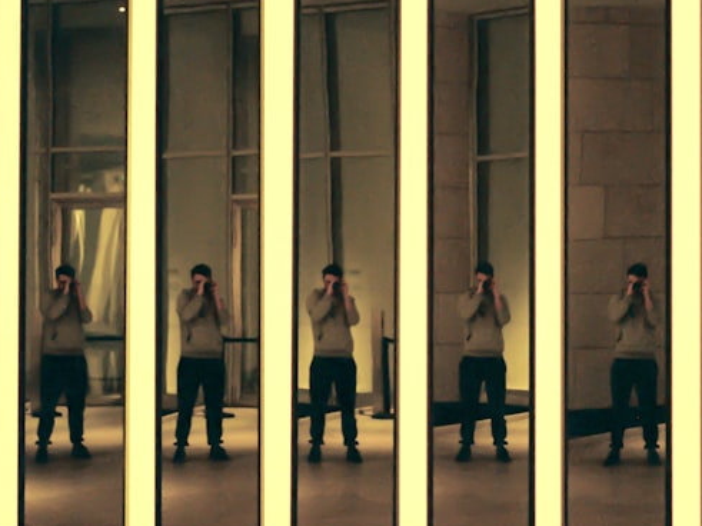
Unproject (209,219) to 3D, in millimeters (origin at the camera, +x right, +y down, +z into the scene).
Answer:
(-814, -253, 7091)

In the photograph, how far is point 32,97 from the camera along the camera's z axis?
7.08 metres

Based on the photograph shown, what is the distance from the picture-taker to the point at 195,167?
23.2ft

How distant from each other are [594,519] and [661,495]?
0.40m

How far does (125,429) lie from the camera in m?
7.04

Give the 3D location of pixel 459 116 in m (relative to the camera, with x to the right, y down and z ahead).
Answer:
(0.62, -0.83, 6.94)

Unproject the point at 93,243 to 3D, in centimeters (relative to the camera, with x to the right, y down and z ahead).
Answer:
(-148, -11, 711)

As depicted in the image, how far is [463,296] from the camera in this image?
6.89 m

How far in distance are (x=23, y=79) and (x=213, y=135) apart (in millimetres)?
1146

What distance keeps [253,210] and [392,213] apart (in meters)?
0.81

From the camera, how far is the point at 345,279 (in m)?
7.01

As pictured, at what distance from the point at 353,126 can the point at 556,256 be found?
1.48m

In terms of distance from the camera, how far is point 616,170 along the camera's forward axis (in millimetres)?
6823

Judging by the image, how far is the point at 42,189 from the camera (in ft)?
23.0

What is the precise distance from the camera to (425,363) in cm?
733

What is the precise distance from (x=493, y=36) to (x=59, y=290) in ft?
9.41

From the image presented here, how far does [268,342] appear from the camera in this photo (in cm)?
742

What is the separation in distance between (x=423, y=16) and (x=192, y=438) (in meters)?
2.83
